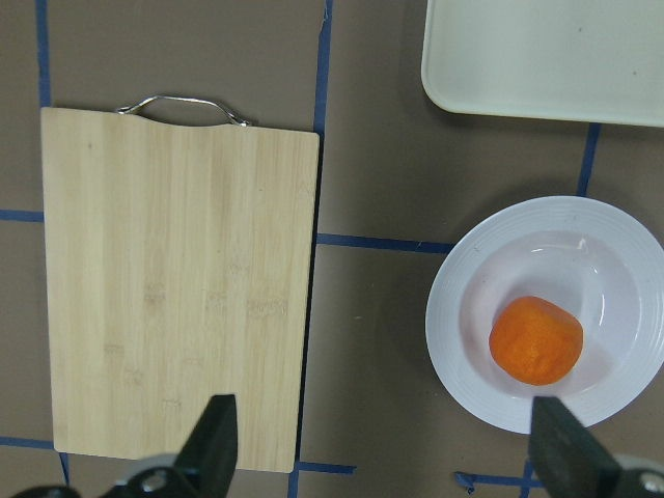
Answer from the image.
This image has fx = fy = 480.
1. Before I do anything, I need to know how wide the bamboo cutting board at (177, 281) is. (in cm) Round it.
Around 24 cm across.
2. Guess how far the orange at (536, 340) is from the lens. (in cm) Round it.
40 cm.
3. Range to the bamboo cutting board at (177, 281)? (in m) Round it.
Roughly 0.45 m from the viewpoint.
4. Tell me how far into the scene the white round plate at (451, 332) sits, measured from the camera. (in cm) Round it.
That's 44 cm.
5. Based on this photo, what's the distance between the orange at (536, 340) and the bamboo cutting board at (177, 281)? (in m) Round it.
Roughly 0.32 m.
